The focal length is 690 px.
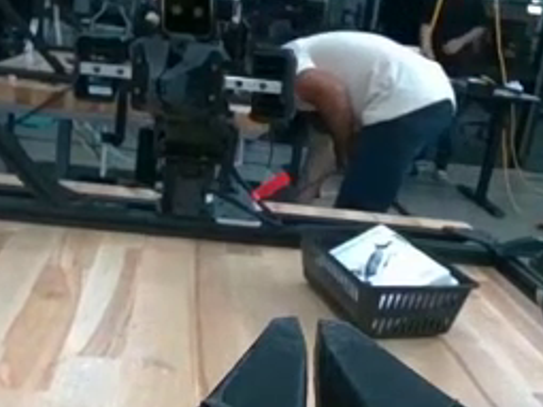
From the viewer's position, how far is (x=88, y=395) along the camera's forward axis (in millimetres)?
436

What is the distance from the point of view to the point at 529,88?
452.4 centimetres

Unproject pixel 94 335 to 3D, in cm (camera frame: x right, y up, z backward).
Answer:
(-13.3, -9.9, -51.7)

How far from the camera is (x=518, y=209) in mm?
4037

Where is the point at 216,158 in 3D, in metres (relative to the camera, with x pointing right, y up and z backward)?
(-0.060, 0.047, -0.750)

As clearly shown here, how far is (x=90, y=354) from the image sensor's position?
48.8 centimetres

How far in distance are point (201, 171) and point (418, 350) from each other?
308 mm

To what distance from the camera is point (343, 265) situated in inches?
23.63

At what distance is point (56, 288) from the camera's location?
58.8 centimetres

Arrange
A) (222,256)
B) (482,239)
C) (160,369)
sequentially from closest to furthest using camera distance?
(160,369), (222,256), (482,239)

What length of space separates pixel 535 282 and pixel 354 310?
0.27 metres

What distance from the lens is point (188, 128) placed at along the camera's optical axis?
0.73 metres

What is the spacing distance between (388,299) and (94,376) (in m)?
0.25

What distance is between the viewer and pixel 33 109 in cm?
176.5

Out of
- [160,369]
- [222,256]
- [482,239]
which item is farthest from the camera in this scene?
[482,239]

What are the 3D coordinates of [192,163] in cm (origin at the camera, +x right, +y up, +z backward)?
(-8.5, 4.3, -74.8)

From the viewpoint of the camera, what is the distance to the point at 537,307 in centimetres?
70.9

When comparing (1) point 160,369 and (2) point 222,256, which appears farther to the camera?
(2) point 222,256

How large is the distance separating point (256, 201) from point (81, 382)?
0.39 metres

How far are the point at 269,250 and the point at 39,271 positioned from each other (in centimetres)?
25.0

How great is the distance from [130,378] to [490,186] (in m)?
4.29

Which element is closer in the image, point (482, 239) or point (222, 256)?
point (222, 256)
